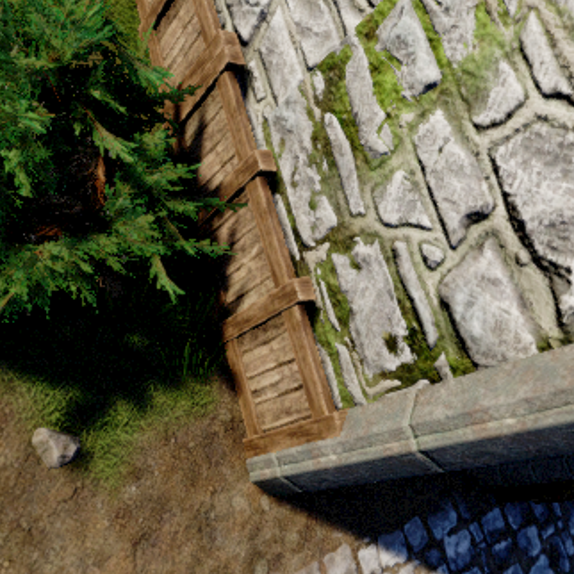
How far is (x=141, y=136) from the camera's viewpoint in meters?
4.01

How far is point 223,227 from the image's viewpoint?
466 cm

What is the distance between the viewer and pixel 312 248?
4.05 meters

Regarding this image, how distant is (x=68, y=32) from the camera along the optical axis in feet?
11.5

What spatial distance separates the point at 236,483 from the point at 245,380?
0.77 metres

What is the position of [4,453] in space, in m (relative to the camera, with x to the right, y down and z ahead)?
(-1.74, 1.02, 3.62)

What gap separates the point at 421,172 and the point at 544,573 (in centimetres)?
502

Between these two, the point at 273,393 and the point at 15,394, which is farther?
the point at 273,393

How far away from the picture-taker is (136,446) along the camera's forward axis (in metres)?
4.10

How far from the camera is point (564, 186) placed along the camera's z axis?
2635 mm

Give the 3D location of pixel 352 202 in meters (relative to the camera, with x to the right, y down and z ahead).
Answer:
(0.43, -0.56, 3.71)

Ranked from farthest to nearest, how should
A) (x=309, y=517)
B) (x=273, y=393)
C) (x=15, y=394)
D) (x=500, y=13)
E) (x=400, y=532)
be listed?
(x=400, y=532) > (x=309, y=517) > (x=273, y=393) > (x=15, y=394) > (x=500, y=13)

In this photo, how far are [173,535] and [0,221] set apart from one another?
7.78ft

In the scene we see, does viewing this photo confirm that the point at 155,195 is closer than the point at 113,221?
No

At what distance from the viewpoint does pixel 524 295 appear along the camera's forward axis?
2.84m

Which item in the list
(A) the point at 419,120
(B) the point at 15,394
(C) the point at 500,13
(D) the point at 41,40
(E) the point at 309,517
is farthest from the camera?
(E) the point at 309,517

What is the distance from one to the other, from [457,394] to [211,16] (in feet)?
11.4

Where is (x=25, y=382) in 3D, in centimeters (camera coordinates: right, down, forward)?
(-171, 62, 383)

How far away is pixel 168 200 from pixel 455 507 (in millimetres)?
4081

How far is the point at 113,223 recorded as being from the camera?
372 centimetres

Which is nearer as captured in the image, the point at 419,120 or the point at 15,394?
the point at 419,120

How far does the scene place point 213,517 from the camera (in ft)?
13.9

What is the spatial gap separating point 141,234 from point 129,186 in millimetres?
351
